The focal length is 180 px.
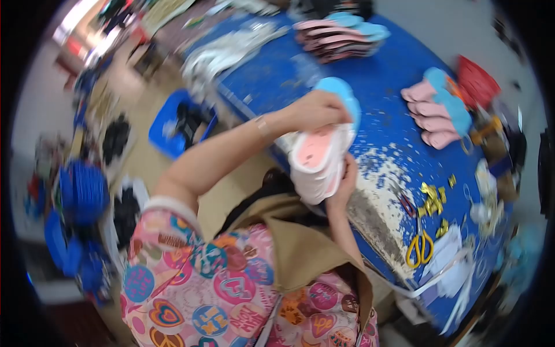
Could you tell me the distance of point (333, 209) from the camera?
0.362m

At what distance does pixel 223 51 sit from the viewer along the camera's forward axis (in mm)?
511

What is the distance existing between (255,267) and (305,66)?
56.7 centimetres

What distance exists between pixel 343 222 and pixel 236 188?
895 mm

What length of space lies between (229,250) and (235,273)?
2.9 centimetres

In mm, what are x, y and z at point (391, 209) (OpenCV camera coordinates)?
(292, 96, 396)

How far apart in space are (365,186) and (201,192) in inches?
14.89

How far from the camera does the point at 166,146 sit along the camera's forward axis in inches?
46.23

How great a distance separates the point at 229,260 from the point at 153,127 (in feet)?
4.729

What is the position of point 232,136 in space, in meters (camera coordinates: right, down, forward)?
(-0.073, -0.056, 0.253)

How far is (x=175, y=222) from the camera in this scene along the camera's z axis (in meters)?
0.183

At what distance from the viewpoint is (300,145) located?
24.9 cm

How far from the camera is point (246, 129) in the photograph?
25.5 centimetres

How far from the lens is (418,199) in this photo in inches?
15.41

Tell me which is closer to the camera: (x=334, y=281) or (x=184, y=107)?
(x=334, y=281)

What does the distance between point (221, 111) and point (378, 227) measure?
776mm

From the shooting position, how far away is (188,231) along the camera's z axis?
0.190 metres

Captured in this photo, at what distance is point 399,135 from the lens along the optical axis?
0.434 metres

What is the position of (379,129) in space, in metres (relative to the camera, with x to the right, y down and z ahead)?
(0.282, -0.125, 0.440)
